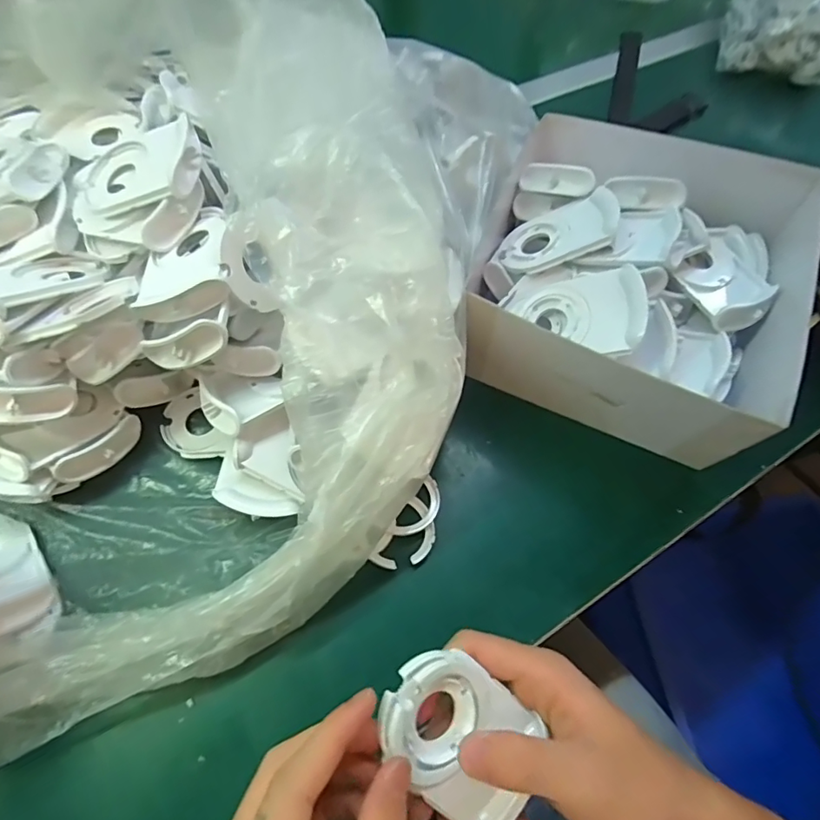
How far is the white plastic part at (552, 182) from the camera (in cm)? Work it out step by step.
Edge pixels: (520, 175), (595, 183)
Real span ≈ 5.6 cm
Apparent span = √((595 - 520)² + (183 - 175)²) = 75 px
Focal length ≈ 500 px
Distance from the camera = focal length · real span / apparent span = 500 · 5.6 / 75 = 37.3 cm
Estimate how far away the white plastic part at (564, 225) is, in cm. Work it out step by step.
Edge pixels: (494, 258), (617, 198)
Real span ≈ 9.9 cm
Apparent span = √((617 - 494)² + (258 - 198)²) = 137 px
Distance from the camera = focal length · real span / apparent span = 500 · 9.9 / 137 = 36.1 cm
